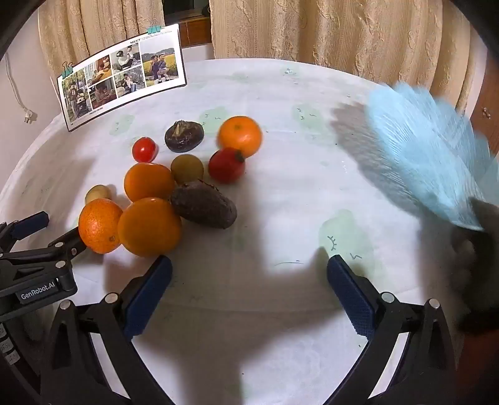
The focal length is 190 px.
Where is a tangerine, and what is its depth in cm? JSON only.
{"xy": [239, 132], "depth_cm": 15.6}
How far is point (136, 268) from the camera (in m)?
0.112
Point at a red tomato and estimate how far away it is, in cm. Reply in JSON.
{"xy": [144, 151], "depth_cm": 15.6}
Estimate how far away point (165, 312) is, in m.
0.096
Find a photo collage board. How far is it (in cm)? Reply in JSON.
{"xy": [144, 65], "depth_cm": 26.1}
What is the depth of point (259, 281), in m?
0.109
